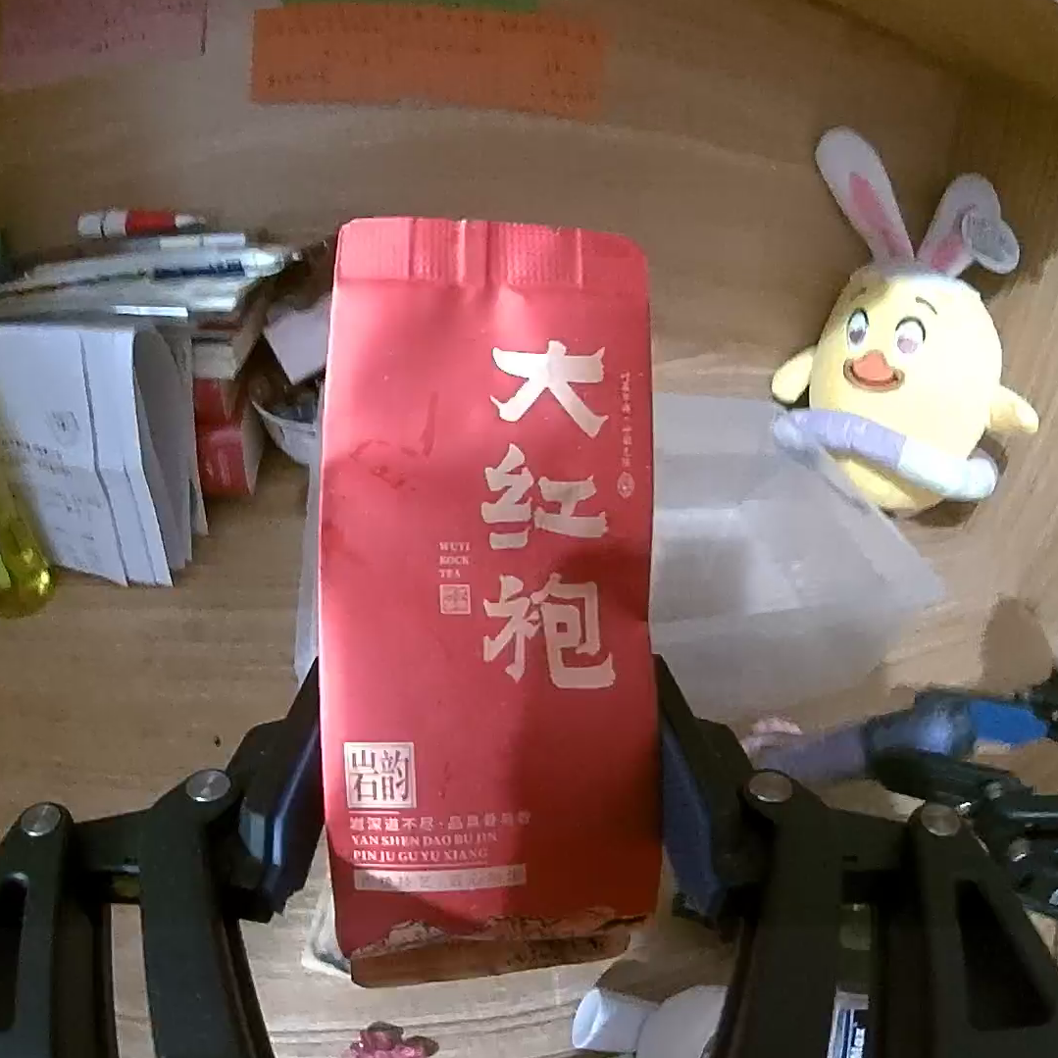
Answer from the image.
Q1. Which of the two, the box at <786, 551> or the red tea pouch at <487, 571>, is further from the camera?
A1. The box.

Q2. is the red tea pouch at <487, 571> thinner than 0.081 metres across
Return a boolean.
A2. True

